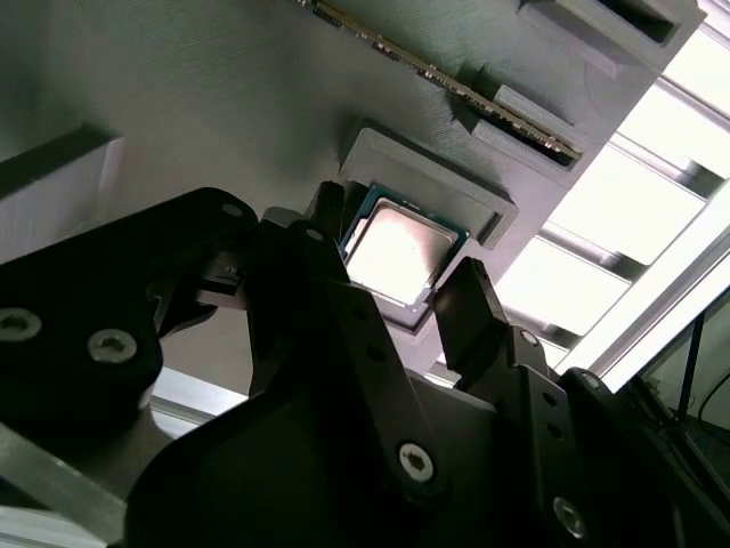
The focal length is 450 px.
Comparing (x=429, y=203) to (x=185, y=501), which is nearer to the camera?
(x=185, y=501)

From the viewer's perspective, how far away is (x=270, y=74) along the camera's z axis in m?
0.137

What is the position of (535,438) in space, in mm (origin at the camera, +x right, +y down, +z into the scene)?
(30, 29, 78)

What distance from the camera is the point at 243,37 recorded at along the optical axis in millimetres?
131

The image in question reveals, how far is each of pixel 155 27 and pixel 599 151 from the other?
0.470ft

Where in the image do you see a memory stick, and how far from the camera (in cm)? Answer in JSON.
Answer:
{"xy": [444, 79], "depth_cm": 11.2}

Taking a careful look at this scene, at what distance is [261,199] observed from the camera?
0.157 metres

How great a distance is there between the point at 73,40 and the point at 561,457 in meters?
0.166

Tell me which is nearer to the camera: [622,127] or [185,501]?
[185,501]

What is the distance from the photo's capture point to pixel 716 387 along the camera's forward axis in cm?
120.1

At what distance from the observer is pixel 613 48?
0.117 m

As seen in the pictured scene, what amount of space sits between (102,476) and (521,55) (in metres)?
0.143

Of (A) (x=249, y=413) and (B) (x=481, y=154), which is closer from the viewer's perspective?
(A) (x=249, y=413)

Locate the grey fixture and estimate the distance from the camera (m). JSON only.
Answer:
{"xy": [172, 93], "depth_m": 0.139}

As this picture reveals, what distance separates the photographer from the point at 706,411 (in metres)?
1.255

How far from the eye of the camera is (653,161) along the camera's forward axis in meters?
0.157

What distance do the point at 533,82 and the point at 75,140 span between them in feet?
0.460

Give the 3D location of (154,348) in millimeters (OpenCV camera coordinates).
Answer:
(-32, 12, 68)

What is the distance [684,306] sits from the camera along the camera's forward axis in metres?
0.188

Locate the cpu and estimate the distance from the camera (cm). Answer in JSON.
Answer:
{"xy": [399, 247], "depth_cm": 15.2}
